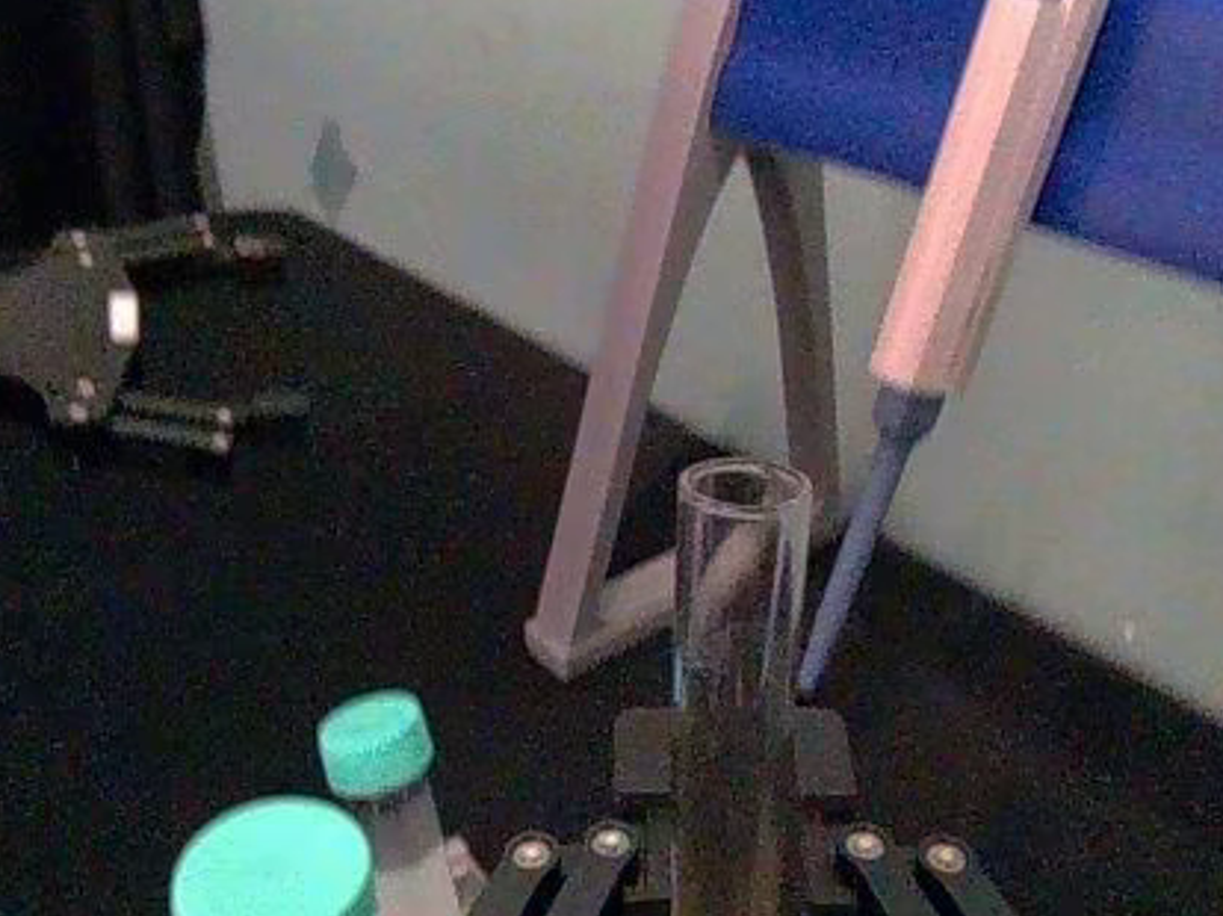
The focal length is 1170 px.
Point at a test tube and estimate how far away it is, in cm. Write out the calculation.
Pixel: (719, 627)
Edge pixels: (682, 717), (791, 723)
Span in the image = √((791 − 682)² + (723 − 717)²) = 109 px
Physical span ≈ 1.3 cm
Distance from the camera = focal length × physical span ÷ span in the image = 1170 × 1.3 ÷ 109 = 14.0 cm
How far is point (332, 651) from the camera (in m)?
0.445
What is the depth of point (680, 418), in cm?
61.8
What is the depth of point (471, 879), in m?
0.257
